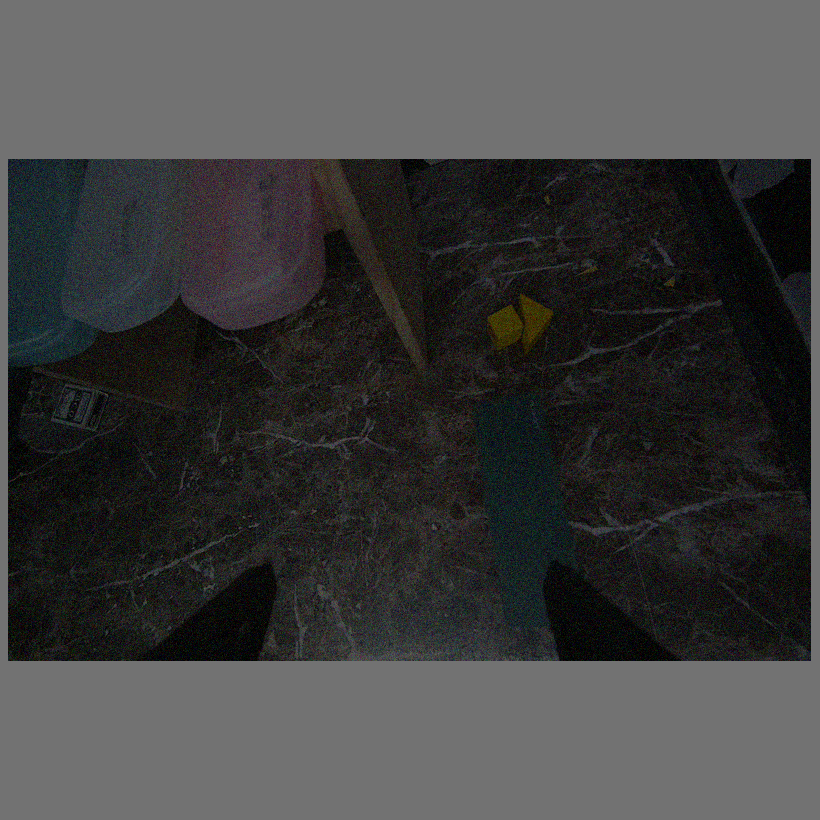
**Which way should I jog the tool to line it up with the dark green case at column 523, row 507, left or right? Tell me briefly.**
Hmm, right.

